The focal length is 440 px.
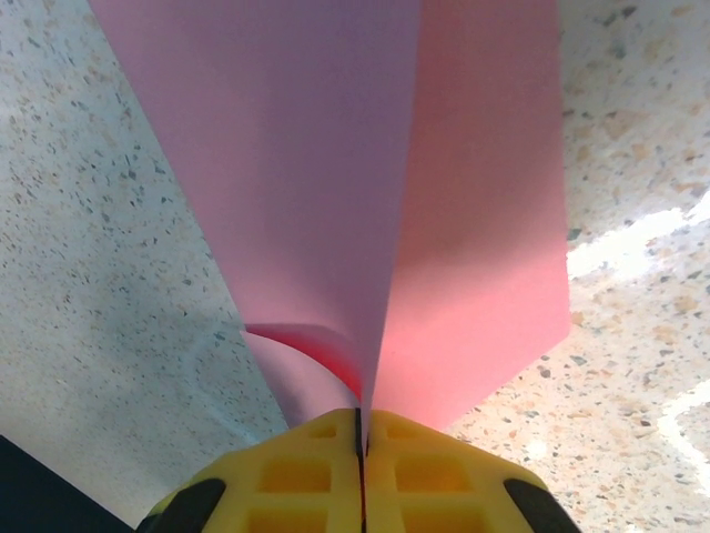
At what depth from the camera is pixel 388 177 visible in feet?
0.301

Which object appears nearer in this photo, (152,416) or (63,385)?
(152,416)

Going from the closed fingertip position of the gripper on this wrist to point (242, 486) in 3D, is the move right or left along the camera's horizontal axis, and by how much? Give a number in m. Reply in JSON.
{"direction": "left", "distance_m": 0.018}

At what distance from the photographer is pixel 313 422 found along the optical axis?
0.082 meters

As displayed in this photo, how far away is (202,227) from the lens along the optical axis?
0.130m

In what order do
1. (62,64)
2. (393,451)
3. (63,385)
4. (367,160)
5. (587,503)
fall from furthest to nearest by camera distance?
(63,385) > (587,503) > (62,64) > (367,160) > (393,451)

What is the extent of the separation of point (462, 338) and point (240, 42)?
84mm

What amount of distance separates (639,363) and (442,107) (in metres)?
0.074

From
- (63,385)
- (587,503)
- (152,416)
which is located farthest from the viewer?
(63,385)

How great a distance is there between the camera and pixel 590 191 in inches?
3.17

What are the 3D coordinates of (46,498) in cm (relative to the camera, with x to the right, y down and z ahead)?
(-39.0, 28.5, 54.1)

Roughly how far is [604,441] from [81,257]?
0.194 metres

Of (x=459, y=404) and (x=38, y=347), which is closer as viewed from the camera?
(x=459, y=404)

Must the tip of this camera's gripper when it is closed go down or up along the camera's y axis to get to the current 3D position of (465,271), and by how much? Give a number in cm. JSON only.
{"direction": "up", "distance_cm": 3.4}

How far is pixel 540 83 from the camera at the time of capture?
72 mm

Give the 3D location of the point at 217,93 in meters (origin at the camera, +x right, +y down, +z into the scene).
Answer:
(-0.031, -0.040, 0.098)

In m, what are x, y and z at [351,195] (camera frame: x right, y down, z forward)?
(-0.001, -0.017, 0.099)

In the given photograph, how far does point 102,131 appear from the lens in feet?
0.403

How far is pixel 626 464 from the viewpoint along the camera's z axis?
12.1 cm

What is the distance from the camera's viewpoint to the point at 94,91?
0.376ft

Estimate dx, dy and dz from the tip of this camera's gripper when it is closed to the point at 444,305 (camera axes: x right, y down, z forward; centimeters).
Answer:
(2.0, -2.6, 1.3)

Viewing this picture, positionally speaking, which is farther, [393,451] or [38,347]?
[38,347]

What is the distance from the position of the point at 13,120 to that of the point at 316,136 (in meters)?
0.110

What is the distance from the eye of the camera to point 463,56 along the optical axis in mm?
73

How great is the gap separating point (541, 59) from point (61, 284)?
21.0cm

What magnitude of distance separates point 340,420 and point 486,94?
6.5 centimetres

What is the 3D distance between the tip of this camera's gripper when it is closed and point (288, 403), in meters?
0.087
